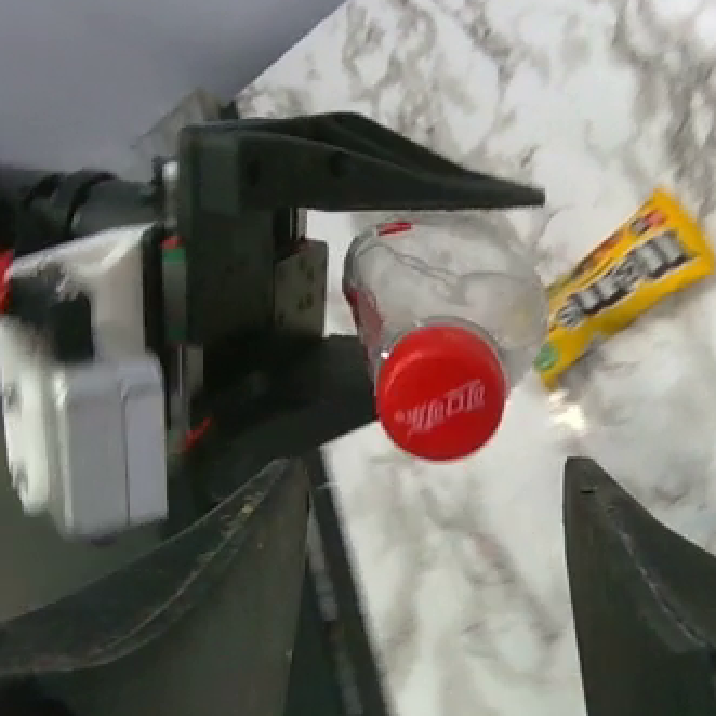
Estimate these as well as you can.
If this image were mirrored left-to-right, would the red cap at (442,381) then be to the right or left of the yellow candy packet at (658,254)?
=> right
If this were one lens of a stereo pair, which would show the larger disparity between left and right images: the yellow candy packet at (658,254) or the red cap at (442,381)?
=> the red cap
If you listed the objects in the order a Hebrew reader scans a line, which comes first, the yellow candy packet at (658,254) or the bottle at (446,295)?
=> the yellow candy packet
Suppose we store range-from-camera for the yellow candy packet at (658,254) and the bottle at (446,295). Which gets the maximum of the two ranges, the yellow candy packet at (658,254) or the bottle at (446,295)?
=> the yellow candy packet
